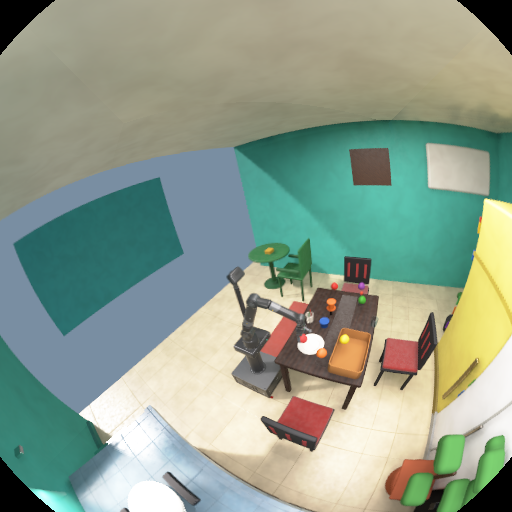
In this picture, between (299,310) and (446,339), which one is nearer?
(446,339)

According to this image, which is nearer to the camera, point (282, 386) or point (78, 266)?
point (282, 386)

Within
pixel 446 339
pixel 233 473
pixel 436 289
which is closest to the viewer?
pixel 233 473

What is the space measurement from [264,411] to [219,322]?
1.882m

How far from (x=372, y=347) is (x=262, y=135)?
3836 mm

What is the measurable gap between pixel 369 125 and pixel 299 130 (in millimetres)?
1244

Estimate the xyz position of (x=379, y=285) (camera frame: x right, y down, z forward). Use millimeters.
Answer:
(2395, 572, 3255)

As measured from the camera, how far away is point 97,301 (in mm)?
4431

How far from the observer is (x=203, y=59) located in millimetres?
539

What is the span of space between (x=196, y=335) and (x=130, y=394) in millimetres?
1602

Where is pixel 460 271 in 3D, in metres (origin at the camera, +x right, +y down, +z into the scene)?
(3.864, 0.293, 2.244)

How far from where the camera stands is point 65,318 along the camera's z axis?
350.1 cm

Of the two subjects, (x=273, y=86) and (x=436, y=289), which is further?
(x=436, y=289)

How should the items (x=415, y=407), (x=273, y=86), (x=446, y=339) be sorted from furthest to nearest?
(x=446, y=339) → (x=415, y=407) → (x=273, y=86)

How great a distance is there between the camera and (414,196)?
2.376 meters

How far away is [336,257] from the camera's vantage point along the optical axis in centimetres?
376.0

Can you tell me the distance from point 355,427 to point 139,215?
709.3 cm

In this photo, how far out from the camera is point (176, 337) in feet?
10.423

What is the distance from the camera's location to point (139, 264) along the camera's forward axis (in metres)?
5.642

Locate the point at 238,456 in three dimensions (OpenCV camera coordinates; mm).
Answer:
(-184, 2102, 1277)

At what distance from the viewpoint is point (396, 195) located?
100.95 inches

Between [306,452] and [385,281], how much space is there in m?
3.288

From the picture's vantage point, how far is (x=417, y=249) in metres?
2.697
